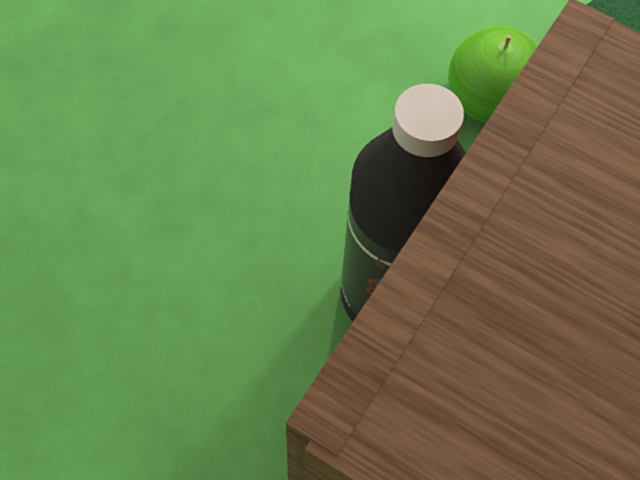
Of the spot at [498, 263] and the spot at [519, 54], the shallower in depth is the spot at [498, 263].
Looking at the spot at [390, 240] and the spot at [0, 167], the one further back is the spot at [0, 167].
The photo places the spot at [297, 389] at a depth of 56.1 cm.
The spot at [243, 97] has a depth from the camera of 65.4 cm.
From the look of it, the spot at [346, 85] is 66.1 cm from the camera.
